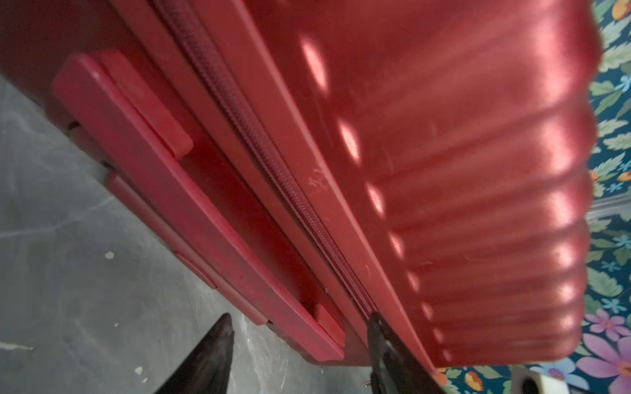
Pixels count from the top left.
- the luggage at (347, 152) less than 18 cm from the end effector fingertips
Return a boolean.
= True
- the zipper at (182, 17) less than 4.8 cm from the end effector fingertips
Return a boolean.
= False
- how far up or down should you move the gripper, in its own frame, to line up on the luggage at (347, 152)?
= Up: 6.1 cm
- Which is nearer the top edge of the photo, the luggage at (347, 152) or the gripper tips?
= The luggage at (347, 152)
